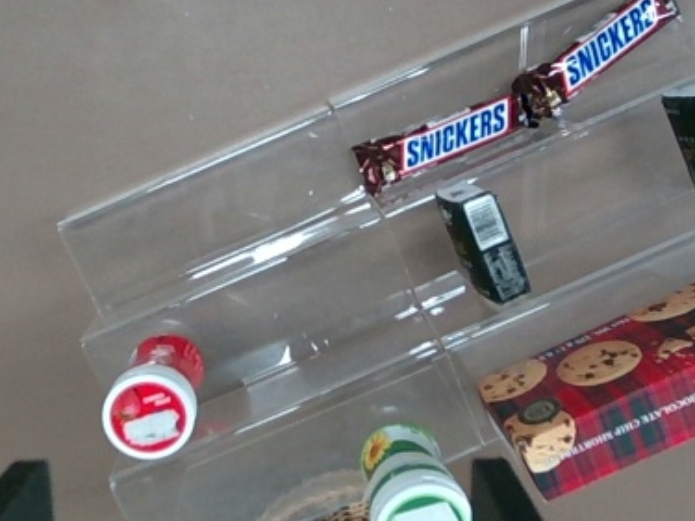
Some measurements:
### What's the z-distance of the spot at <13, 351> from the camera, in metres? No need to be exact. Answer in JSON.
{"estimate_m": 0.58}

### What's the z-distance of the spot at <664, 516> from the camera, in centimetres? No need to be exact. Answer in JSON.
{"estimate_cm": 65}

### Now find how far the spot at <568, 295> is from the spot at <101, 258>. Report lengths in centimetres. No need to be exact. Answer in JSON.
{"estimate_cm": 35}

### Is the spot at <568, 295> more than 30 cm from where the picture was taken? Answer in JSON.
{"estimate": true}

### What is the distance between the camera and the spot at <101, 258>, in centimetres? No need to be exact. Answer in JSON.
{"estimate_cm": 57}

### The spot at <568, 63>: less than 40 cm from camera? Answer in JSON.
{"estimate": false}

